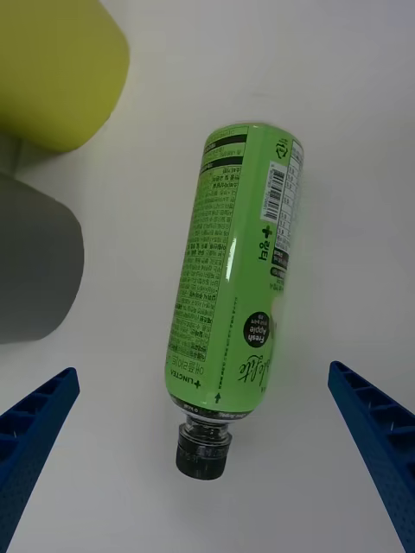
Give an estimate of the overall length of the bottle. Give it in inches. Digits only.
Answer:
8.0
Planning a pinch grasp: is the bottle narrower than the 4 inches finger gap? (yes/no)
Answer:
Yes.
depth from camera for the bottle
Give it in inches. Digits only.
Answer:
7.1
